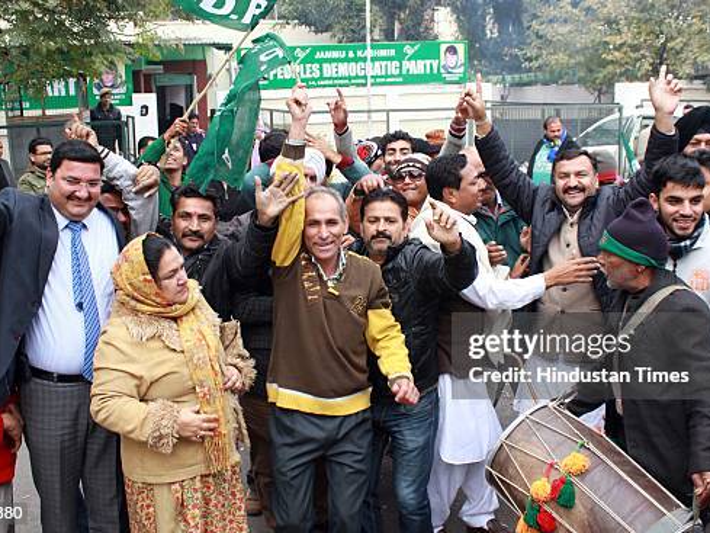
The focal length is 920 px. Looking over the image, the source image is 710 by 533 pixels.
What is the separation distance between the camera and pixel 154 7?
1425cm

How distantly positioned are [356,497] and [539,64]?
80.9 ft

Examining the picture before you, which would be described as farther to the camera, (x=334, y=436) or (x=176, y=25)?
(x=176, y=25)

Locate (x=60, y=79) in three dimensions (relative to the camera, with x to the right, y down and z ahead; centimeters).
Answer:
(-451, -287, 1412)

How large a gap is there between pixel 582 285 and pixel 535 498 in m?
1.39

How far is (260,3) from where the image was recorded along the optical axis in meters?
5.15

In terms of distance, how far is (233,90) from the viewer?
4.87 metres

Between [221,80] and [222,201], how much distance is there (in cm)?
2514

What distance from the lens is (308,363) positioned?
13.2ft

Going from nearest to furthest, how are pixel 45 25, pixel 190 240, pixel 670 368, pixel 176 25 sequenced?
pixel 670 368, pixel 190 240, pixel 45 25, pixel 176 25

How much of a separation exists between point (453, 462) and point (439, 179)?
1544 millimetres

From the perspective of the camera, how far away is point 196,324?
383 centimetres

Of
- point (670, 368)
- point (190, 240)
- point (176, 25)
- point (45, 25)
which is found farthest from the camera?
point (176, 25)

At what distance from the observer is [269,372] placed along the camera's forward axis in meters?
4.20

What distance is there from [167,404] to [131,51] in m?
12.1

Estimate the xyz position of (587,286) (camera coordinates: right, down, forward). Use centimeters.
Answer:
(120, 10, 471)

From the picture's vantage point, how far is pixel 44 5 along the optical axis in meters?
13.2

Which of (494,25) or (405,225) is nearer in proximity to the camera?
(405,225)

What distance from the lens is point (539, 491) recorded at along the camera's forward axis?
365 cm

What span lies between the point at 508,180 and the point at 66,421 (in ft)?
8.73

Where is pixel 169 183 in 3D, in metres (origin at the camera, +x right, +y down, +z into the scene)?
(-1.20, -0.53, 5.94)

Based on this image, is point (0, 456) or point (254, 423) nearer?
point (0, 456)

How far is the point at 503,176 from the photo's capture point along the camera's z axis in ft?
16.8
